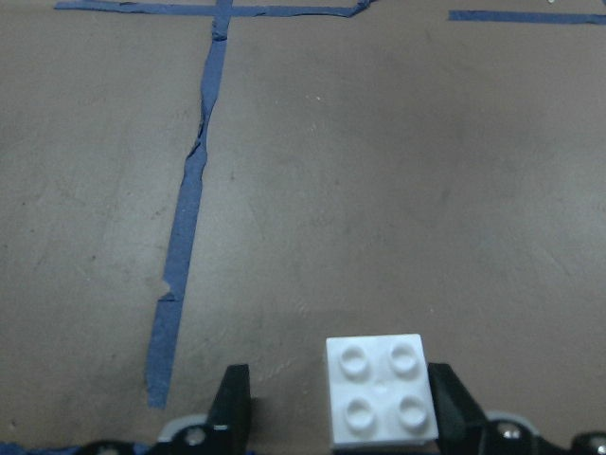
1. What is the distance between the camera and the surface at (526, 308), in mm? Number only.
174
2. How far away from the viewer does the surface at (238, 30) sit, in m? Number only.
0.257
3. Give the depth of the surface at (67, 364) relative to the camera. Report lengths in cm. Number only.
16.1
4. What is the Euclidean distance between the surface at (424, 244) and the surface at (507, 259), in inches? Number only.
1.4
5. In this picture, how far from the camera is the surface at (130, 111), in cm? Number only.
22.5
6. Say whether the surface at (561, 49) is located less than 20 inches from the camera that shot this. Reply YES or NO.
YES
